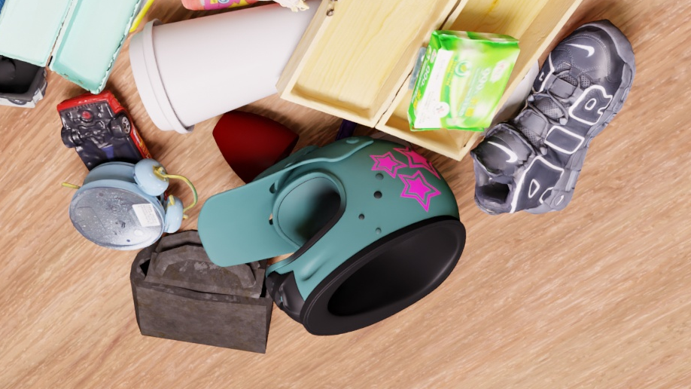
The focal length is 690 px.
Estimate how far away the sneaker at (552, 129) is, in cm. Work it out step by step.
Edge pixels: (628, 40), (489, 214)
Actual size parallel to the image plane ≈ 24.6 cm
Size in pixels = √((628 − 489)² + (214 − 40)²) = 223 px
Distance = focal length × actual size / size in pixels = 690 × 24.6 / 223 = 76.1 cm
